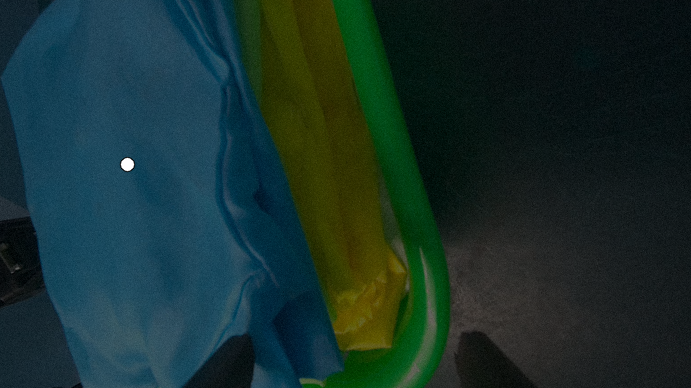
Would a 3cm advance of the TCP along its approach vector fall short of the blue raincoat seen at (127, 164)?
yes
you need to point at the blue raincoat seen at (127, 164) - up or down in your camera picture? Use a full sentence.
Judging by the wrist camera, the tool tip reaches alignment with the blue raincoat seen at (127, 164) by moving up.
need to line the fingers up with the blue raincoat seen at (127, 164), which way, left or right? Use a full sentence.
With the gripper as reference, the blue raincoat seen at (127, 164) sits to the left.
